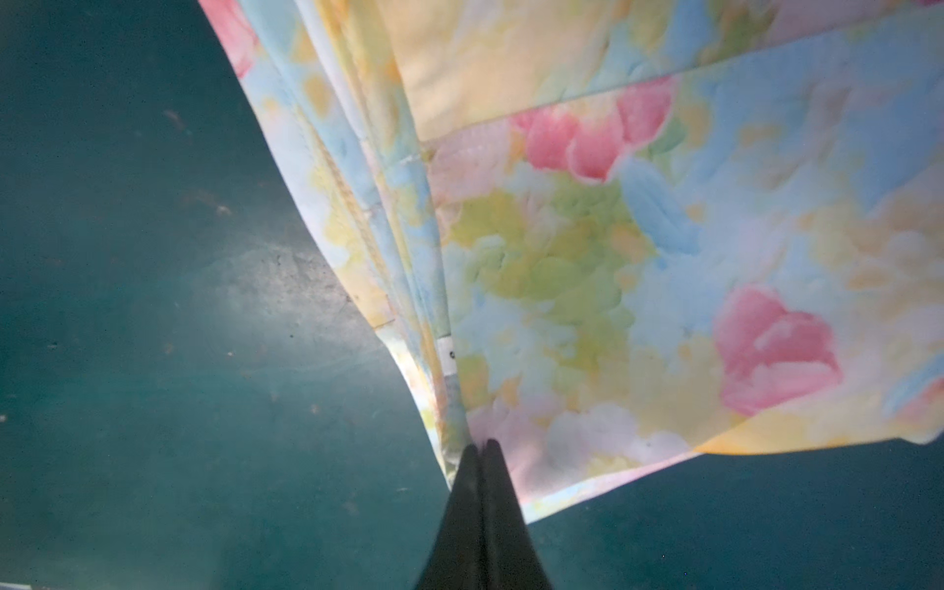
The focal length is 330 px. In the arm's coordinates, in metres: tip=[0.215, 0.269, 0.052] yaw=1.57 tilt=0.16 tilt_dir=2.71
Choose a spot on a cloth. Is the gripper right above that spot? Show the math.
Cloth: at (640, 263)
Where the gripper would land: (483, 435)
Error right in the picture ≈ 0.051 m
Error up in the picture ≈ 0.051 m
Picture right, in the arm's axes = (cos(yaw), sin(yaw)) = (cos(1.57), sin(1.57)) = (0.001, 1.000)
Picture up, in the arm's axes = (-sin(yaw), cos(yaw)) = (-1.000, 0.001)
Move = error right × picture right + error up × picture up = 0.051 × (0.001, 1.000) + 0.051 × (-1.000, 0.001) = (-0.051, 0.051) m
New position = tip + move = (0.215, 0.269) + (-0.051, 0.051) = (0.164, 0.320) m
Distance to move = √((-0.051)² + 0.051²) = 0.072 m
Lined up (within 0.02 m)? 0.072 ≥ 0.02, so no
